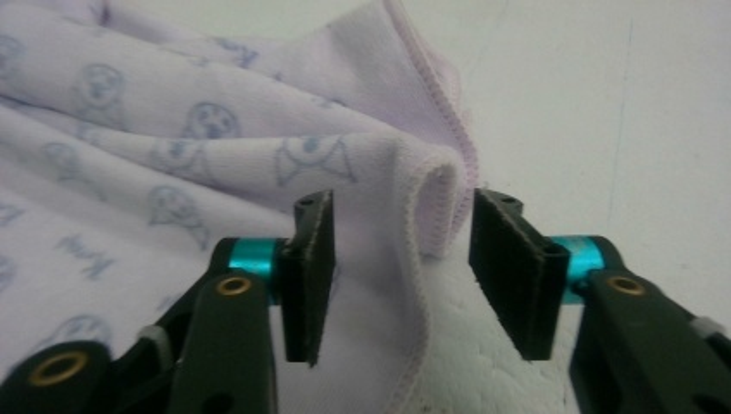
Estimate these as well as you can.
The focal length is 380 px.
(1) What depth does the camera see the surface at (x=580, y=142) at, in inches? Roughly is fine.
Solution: 7
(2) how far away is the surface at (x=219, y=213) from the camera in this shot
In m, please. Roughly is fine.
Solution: 0.13
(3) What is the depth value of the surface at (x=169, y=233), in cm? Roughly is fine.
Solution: 13
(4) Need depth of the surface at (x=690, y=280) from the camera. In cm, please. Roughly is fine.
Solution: 13
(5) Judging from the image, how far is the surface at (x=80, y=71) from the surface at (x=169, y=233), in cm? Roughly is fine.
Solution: 9
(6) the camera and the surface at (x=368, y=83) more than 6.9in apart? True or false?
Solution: False.
